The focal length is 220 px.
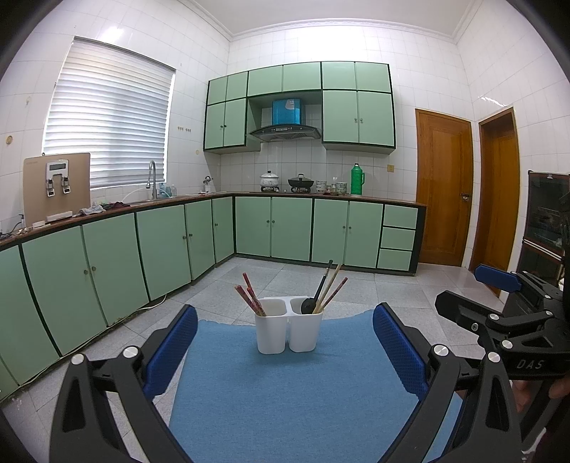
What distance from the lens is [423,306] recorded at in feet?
4.874

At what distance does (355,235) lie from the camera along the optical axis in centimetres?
215.2

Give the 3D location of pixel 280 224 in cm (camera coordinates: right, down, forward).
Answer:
(-5.2, -19.0, 238.3)

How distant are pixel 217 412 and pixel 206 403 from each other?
0.098 feet

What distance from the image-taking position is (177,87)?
5.966ft

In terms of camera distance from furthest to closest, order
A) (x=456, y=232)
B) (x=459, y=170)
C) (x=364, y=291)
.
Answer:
(x=456, y=232) → (x=459, y=170) → (x=364, y=291)

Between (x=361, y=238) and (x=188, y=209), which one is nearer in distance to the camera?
(x=188, y=209)

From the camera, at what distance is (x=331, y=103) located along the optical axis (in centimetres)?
195.1

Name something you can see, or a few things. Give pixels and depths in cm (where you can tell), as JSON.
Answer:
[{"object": "white two-compartment holder", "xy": [272, 333], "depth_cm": 44.3}, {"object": "black ladle-type utensil", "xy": [315, 295]}, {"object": "blue mat", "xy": [285, 392], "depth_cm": 35.8}]

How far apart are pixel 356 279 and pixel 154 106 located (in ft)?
8.941

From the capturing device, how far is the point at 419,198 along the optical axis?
2301 millimetres

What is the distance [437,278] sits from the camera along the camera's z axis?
6.521 ft

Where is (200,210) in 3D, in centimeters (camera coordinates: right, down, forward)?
(-77.9, -29.4, 188.8)

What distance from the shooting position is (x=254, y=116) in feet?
7.999

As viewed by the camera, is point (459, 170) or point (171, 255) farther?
point (459, 170)

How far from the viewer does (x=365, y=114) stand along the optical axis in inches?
73.96

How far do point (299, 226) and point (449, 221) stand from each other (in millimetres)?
1977

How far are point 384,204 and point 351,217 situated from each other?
0.374 meters
